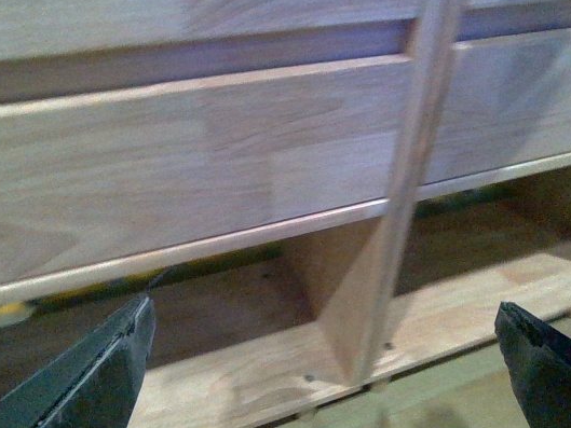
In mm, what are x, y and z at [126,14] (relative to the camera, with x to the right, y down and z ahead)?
(-90, -113, 243)

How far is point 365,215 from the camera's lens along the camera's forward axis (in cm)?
42.2

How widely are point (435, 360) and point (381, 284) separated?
0.350m

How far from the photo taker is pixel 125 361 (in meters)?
0.085

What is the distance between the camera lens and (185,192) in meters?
0.332

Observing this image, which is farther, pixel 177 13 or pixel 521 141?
pixel 521 141

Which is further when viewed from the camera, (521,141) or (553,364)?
(521,141)

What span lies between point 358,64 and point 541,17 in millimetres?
184

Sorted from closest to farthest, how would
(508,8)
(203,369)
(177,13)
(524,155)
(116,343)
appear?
(116,343), (177,13), (508,8), (524,155), (203,369)

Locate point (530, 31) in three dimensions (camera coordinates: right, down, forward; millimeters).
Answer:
(216, -161, 379)

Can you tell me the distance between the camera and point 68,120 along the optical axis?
0.879ft

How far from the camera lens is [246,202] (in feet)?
1.176

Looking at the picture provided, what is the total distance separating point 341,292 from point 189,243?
307 mm

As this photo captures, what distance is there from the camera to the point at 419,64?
33.7 cm

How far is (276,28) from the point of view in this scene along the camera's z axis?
0.912 feet

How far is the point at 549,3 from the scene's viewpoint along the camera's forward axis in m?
0.361

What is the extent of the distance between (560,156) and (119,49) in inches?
18.89

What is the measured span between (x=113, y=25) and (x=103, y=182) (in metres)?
0.108

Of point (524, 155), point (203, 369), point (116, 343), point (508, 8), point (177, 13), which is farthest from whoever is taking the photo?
point (203, 369)

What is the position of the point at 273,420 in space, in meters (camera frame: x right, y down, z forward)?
(-0.019, 0.332, 0.683)

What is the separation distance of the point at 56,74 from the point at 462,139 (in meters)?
0.348

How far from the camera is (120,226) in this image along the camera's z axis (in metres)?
0.331

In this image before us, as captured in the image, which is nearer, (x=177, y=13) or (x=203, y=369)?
(x=177, y=13)
